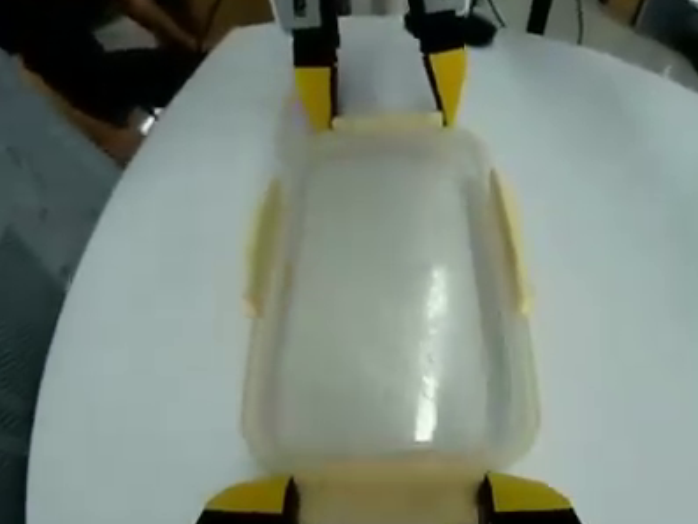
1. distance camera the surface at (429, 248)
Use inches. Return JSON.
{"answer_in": 6.5}
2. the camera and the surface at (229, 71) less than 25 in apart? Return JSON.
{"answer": true}
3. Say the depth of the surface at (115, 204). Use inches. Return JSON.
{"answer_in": 8.8}
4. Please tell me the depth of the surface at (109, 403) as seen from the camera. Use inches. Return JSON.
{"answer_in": 5.8}
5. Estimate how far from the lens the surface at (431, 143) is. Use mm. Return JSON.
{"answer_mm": 199}
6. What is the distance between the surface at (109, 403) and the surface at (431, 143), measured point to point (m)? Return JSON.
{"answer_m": 0.220}
